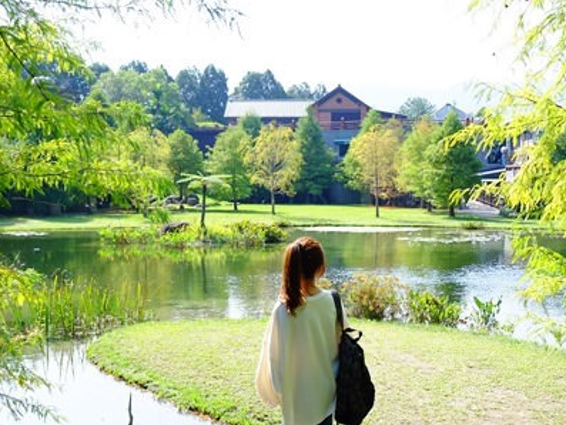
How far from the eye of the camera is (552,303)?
13.7 metres

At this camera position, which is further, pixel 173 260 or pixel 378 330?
pixel 173 260

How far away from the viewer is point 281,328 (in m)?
3.43

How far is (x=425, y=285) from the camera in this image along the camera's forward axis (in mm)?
15810

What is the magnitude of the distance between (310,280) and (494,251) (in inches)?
840

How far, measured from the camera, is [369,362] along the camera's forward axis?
8.34m

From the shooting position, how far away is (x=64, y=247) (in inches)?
935

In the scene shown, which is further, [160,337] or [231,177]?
[231,177]

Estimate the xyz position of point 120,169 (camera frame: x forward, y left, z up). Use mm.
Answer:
(3217, 799, 212)

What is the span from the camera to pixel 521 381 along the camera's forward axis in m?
7.54

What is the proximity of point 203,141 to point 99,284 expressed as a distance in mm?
43543

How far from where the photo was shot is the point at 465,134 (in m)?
4.02

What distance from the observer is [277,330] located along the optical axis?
3444 millimetres

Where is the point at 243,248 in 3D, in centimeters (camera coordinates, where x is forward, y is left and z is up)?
(2506, 154, -141)

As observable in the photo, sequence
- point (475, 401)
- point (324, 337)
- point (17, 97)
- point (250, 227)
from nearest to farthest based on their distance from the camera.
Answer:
point (17, 97), point (324, 337), point (475, 401), point (250, 227)

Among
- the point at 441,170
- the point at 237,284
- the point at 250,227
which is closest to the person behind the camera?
the point at 237,284

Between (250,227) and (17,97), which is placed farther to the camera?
(250,227)

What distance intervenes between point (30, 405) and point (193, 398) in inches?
169

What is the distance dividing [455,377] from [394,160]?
114ft

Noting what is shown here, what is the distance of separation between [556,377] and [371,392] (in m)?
5.18

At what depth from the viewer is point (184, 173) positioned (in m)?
36.0

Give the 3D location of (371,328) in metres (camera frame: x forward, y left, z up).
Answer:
(10.61, -1.44, -1.91)

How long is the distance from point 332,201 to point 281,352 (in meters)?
46.6
